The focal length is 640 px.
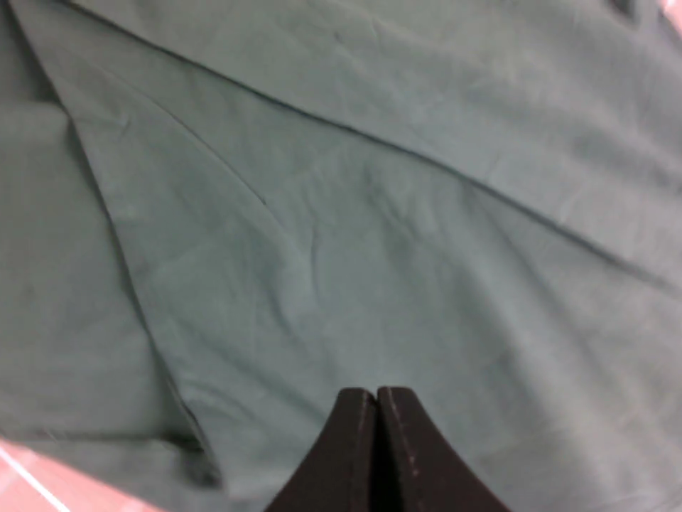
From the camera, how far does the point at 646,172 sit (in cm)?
37.5

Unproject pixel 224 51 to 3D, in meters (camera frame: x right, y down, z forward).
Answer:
(-0.066, -0.117, 0.373)

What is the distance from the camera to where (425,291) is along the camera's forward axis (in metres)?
0.330

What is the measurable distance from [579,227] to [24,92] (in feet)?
1.010

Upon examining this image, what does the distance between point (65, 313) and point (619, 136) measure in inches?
12.57

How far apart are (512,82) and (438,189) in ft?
0.295

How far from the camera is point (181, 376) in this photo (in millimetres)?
297

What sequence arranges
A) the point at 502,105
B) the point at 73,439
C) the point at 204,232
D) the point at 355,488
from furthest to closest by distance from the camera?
1. the point at 502,105
2. the point at 204,232
3. the point at 73,439
4. the point at 355,488

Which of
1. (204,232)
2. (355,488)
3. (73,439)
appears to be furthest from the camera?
(204,232)

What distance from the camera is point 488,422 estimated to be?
309 mm

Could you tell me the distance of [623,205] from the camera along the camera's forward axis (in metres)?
0.365

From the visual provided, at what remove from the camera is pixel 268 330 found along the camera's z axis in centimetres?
31.2

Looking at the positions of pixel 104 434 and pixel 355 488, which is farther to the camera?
pixel 104 434

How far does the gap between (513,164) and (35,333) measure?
262mm

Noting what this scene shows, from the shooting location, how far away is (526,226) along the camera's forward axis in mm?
352

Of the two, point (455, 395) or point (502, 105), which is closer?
point (455, 395)

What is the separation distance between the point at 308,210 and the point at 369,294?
5.5 cm

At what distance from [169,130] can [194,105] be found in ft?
0.068

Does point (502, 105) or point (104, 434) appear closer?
point (104, 434)

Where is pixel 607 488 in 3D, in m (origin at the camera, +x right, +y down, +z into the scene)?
(0.127, 0.111, 0.305)

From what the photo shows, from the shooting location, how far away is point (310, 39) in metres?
0.384

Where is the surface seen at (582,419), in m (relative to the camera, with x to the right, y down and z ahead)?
(0.119, 0.081, 0.315)

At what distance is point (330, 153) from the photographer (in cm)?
35.4
